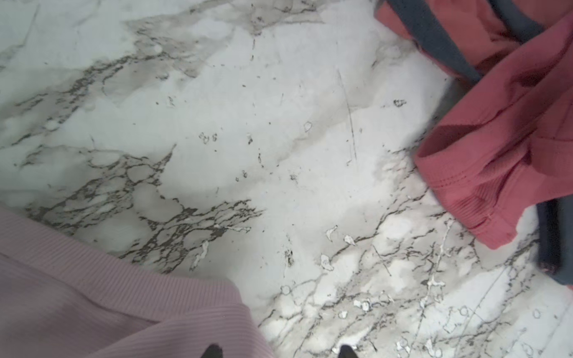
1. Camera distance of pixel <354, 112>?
about 17.8 centimeters
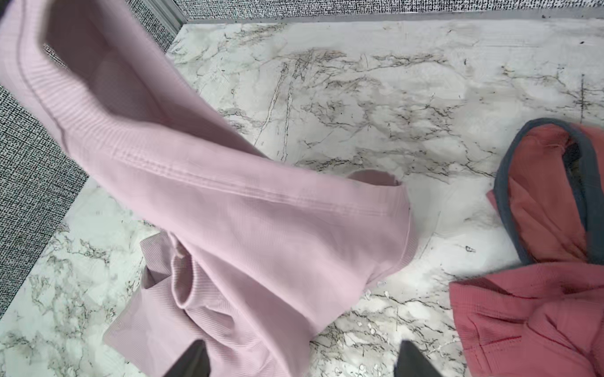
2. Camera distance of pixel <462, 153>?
about 32.4 centimeters
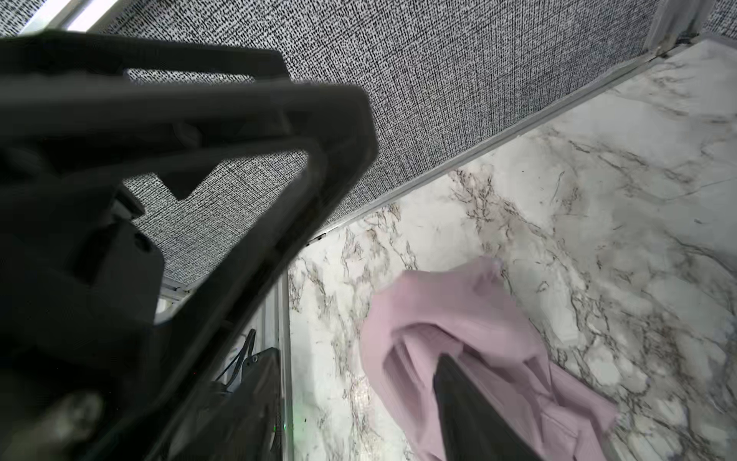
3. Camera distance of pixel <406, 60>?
about 36.4 centimeters
